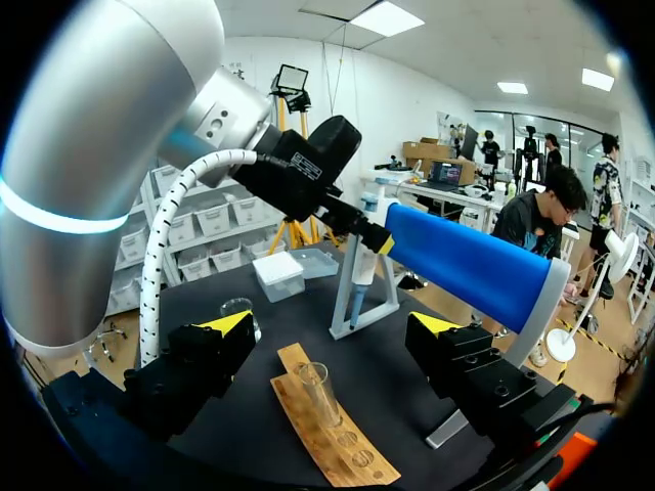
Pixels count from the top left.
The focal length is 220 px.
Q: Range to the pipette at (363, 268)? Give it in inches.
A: About 11.2in.
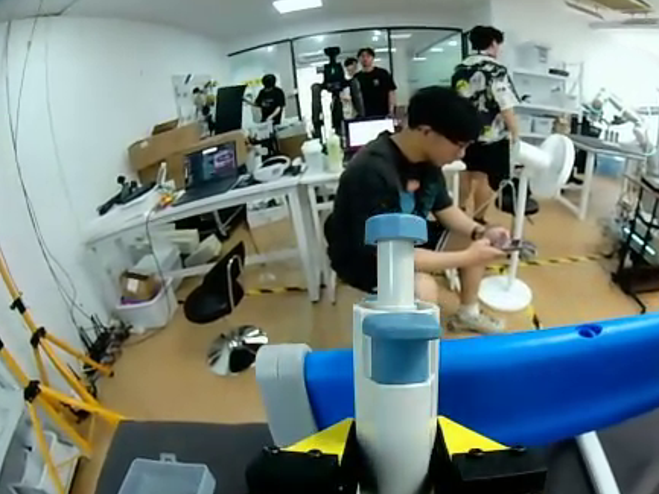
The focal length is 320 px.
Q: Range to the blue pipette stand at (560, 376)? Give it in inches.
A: About 4.3in.
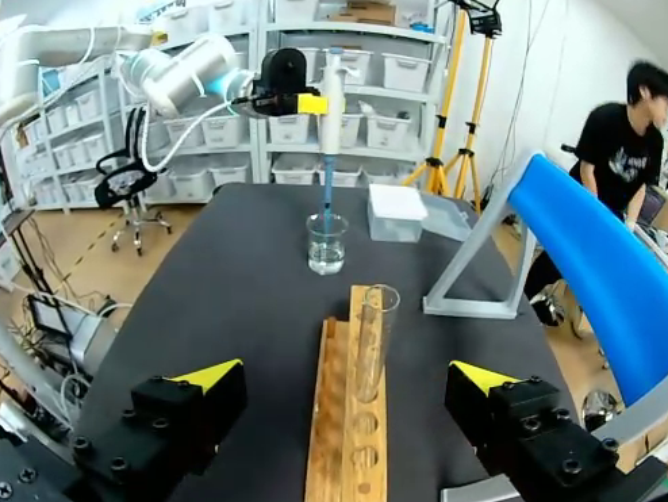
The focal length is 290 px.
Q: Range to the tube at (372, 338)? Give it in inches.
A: About 6.7in.
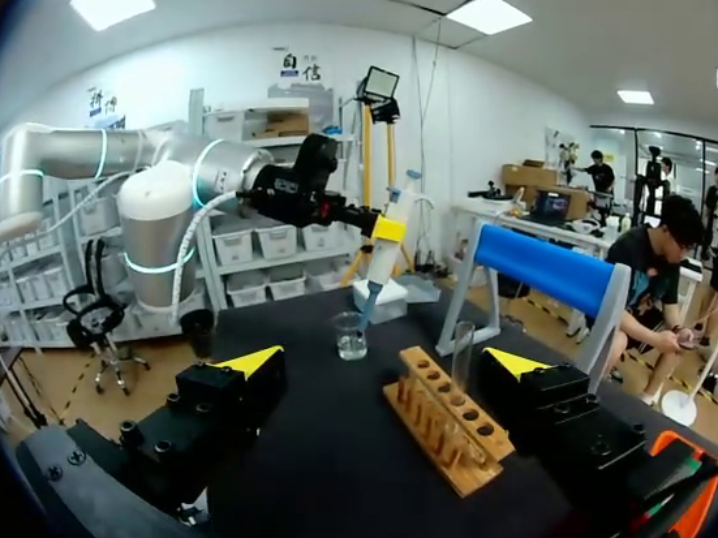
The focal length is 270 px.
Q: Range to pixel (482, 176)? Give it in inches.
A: About 116.2in.
